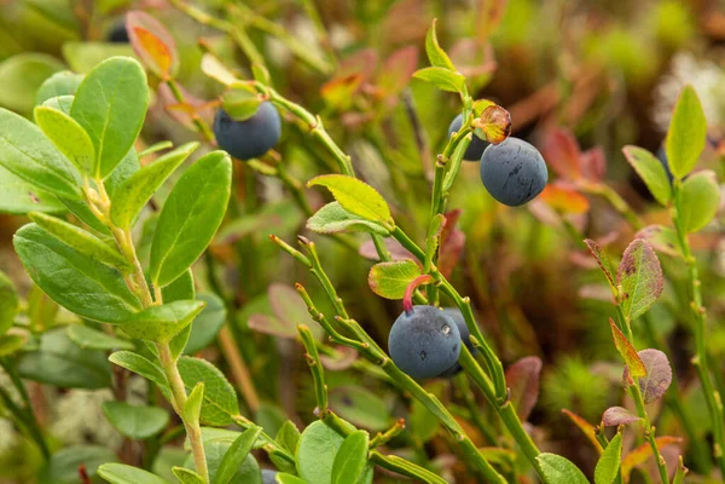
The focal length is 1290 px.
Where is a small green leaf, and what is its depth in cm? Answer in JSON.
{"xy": [190, 217], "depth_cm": 13.6}
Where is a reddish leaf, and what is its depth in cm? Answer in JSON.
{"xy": [152, 44], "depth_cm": 18.2}
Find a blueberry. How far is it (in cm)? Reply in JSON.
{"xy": [424, 341], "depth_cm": 13.7}
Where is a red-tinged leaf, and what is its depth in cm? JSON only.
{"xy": [639, 278], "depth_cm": 14.6}
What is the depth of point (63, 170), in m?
0.134
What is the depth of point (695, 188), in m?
0.171
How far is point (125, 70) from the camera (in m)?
0.137
